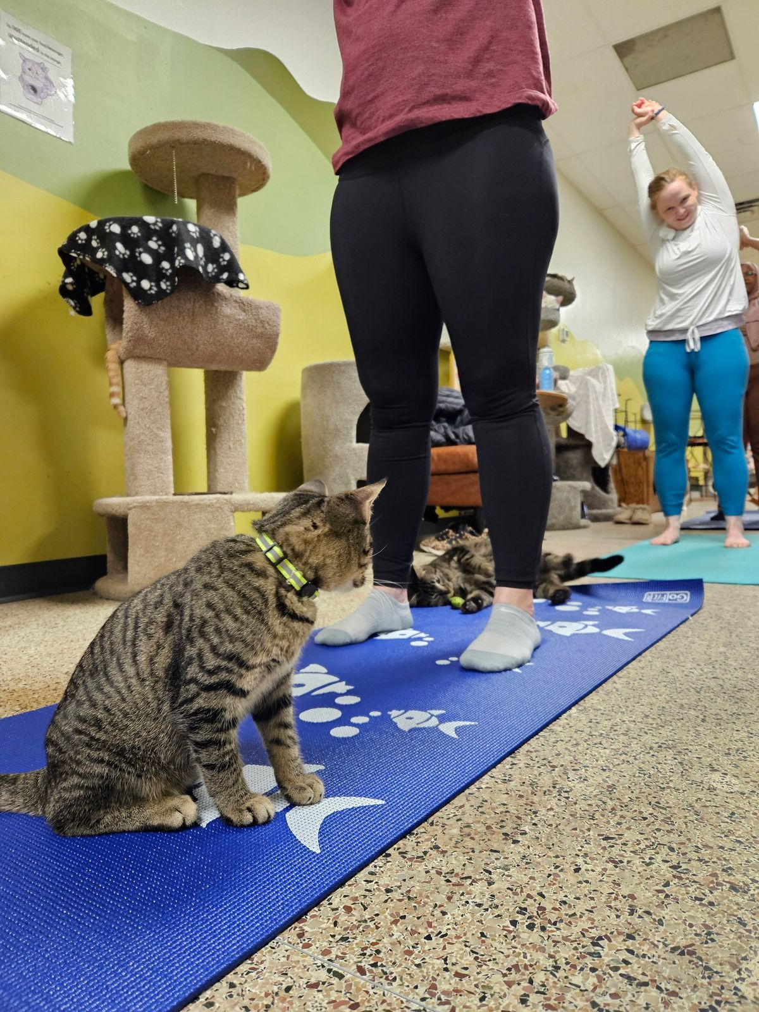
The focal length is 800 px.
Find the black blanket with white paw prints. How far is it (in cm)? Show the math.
Location: (143, 259)
Endpoints: (64, 263), (232, 253)
Apparent size = √((232 - 64)² + (263 - 253)²) = 168 px
True size ≈ 42.9 cm
Depth = focal length · true size / apparent size = 800 · 42.9 / 168 = 204.3 cm
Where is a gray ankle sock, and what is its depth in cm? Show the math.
Location: (367, 620)
Endpoints: (316, 641), (407, 605)
Apparent size = √((407 - 316)² + (641 - 605)²) = 98 px
True size ≈ 19.5 cm
Depth = focal length · true size / apparent size = 800 · 19.5 / 98 = 159.2 cm
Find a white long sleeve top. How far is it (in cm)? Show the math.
Location: (692, 248)
Endpoints: (670, 114), (703, 335)
Apparent size = √((703 - 670)² + (335 - 114)²) = 223 px
True size ≈ 78.5 cm
Depth = focal length · true size / apparent size = 800 · 78.5 / 223 = 281.6 cm
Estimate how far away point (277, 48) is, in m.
3.018
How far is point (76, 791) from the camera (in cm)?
92.4
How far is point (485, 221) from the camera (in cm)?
131.2
